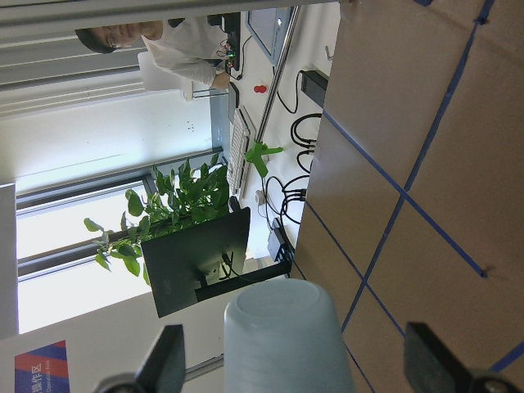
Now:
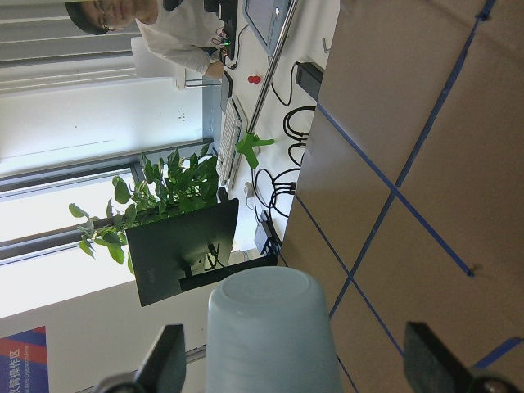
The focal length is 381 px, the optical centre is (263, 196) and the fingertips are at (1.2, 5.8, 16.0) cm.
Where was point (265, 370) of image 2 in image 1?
[280, 379]
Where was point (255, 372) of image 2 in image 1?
[271, 381]
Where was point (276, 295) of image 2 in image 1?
[287, 307]
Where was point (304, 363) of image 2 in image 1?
[317, 372]
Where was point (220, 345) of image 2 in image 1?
[237, 356]
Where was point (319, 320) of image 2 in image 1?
[331, 329]
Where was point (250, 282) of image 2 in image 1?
[262, 295]
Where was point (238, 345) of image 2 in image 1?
[254, 355]
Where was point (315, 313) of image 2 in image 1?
[326, 323]
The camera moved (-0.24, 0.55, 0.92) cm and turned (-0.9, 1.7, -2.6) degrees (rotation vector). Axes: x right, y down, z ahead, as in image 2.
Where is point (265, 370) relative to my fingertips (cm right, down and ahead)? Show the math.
Match in image 1: (280, 379)
Lens distortion: small
Corrected for the turn = (280, 379) rotated by (0.9, -1.7, 2.6) degrees = (260, 372)
Parallax in x = 260 - 265 = -5 px, too small to triangulate
Depth by eye ≈ 16.2 cm
Right of the camera = (x - centre x) × depth / focal length = (265 - 263) × 16.2 / 381 = 0.1 cm
Down from the camera = (y - centre y) × depth / focal length = (370 - 196) × 16.2 / 381 = 7.4 cm
From the fingertips = (right, down, depth) - fingertips = (0.1, 7.4, 16.2) - (1.2, 5.8, 16.0) = (-1.1, 1.6, 0.2) cm
Would closing now pinch that exact spot? maybe
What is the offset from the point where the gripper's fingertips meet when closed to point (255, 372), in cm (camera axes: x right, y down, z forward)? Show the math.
Match in image 1: (271, 381)
Lens distortion: small
Corrected for the turn = (271, 381) rotated by (0.9, -1.7, 2.6) degrees = (251, 374)
Parallax in x = 251 - 255 = -4 px, too small to triangulate
Depth by eye ≈ 16.2 cm
Right of the camera = (x - centre x) × depth / focal length = (255 - 263) × 16.2 / 381 = -0.3 cm
Down from the camera = (y - centre y) × depth / focal length = (372 - 196) × 16.2 / 381 = 7.5 cm
From the fingertips = (right, down, depth) - fingertips = (-0.3, 7.5, 16.2) - (1.2, 5.8, 16.0) = (-1.5, 1.7, 0.2) cm
Would closing now pinch that exact spot? maybe
